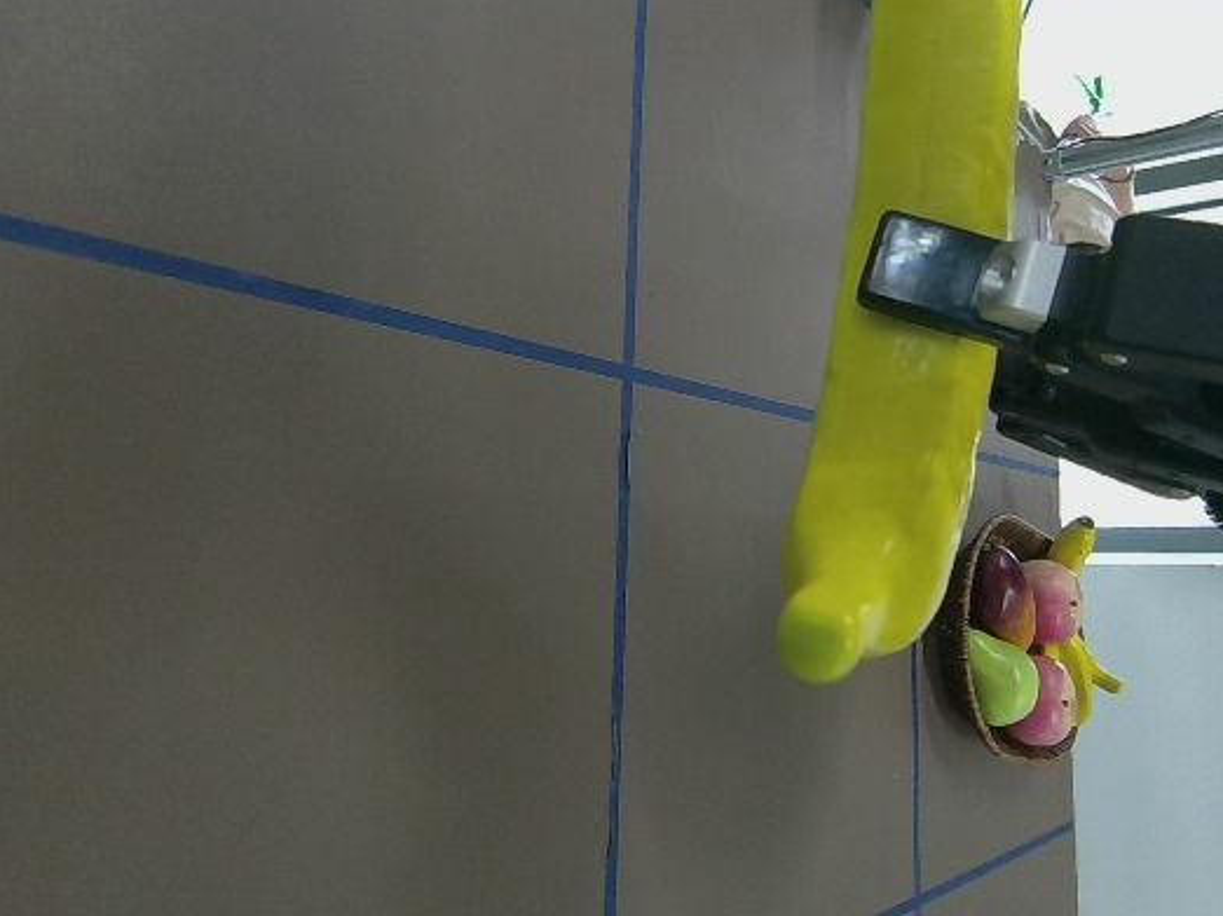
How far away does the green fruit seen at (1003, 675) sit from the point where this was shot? It's roughly 0.975 metres from the lens.
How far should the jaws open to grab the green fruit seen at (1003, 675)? I'd put it at 0.060 metres.
